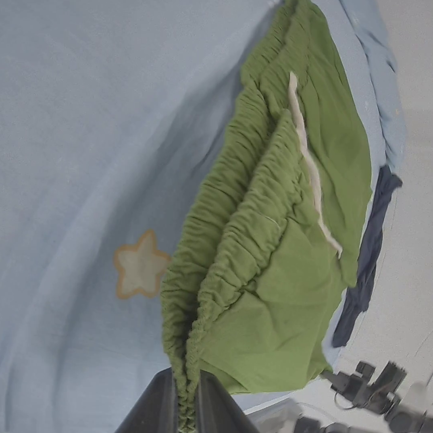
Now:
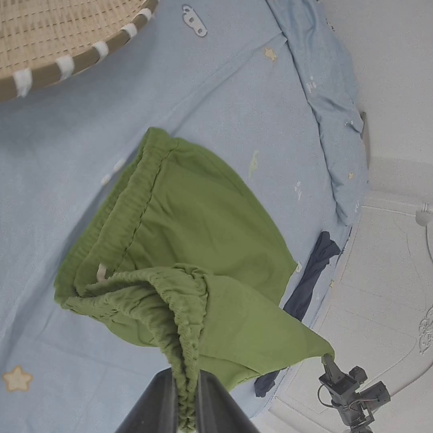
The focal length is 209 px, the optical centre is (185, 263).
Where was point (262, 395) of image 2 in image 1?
[343, 343]
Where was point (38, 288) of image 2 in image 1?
[207, 84]
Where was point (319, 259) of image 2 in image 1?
[385, 191]
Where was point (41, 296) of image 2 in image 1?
[208, 99]
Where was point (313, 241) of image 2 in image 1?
[377, 174]
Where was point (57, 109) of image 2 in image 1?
out of view
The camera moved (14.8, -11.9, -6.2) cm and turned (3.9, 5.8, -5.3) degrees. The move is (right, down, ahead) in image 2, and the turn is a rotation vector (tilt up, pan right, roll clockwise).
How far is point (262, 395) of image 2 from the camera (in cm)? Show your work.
In image 1: (343, 343)
Lens distortion: too large to triangulate
Estimated depth: about 60.4 cm
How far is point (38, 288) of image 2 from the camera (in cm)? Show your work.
In image 1: (207, 84)
Lens distortion: too large to triangulate
Estimated depth: about 16.9 cm
